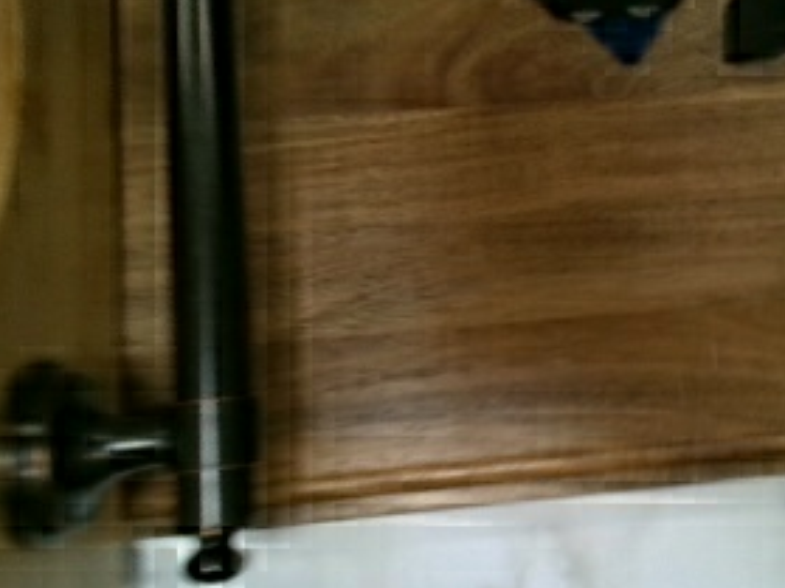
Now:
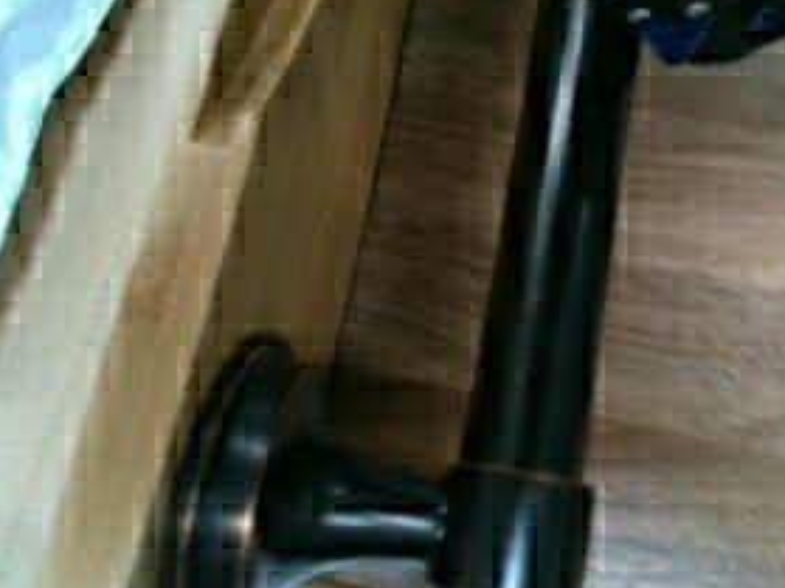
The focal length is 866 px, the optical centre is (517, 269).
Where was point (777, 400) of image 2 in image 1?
[317, 304]
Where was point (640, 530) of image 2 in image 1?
hidden
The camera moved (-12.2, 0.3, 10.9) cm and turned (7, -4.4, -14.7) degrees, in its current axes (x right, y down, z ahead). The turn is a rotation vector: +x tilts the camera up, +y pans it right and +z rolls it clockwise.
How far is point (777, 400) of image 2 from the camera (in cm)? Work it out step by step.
Match in image 1: (317, 304)
Lens distortion: small
With the camera's turn undone = (317, 304) rotated by (-7, 4.4, 14.7) degrees = (368, 365)
Parallax in x = 368 - 777 = -409 px
Pixels from centre = 368 - 517 = -149 px
Depth = (focal length · move right - pixels from centre · move ahead) / parallax = (866 · (-12.2) - (-149) · 10.9) / (-409) = (-10565.2 - (-1624.1)) / (-409) = -8941.1 / (-409) = 21.9 cm
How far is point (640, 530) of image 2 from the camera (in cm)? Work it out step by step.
Match in image 1: hidden, so can't triangulate
Depth by eye ≈ 20.8 cm
